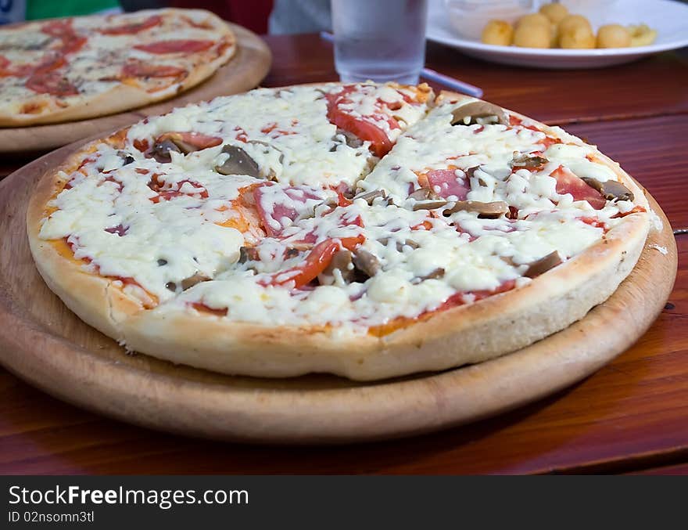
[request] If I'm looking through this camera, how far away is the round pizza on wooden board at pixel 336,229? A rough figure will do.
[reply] Close to 62 cm.
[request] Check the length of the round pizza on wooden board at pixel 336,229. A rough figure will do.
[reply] Somewhere around 30 cm.
